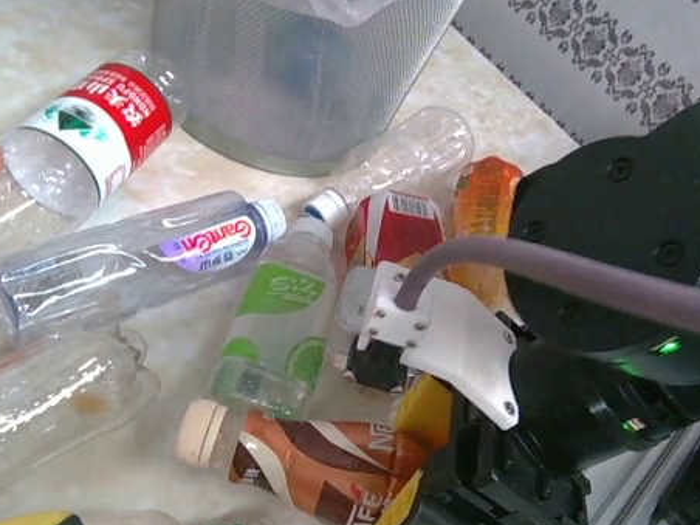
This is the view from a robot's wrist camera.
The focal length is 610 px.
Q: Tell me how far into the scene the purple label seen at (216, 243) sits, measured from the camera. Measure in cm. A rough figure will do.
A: About 37 centimetres from the camera.
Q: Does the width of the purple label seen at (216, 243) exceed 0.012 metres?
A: yes
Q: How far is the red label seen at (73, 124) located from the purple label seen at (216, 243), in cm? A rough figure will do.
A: Somewhere around 11 centimetres.
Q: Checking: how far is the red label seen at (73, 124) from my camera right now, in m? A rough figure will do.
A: I'd estimate 0.36 metres.
